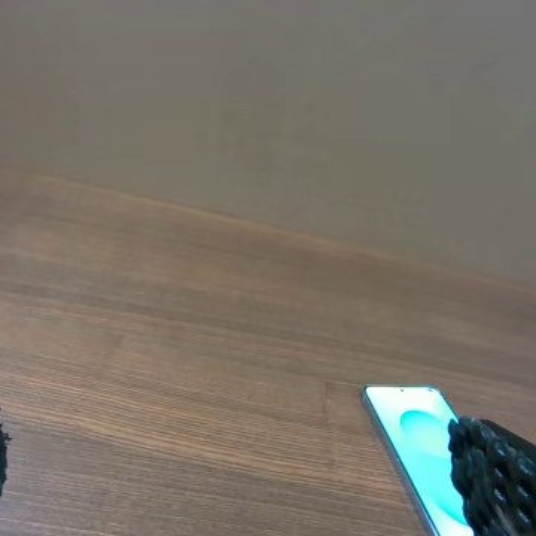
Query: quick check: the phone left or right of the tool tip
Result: right
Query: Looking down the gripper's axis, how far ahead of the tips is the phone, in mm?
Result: 212
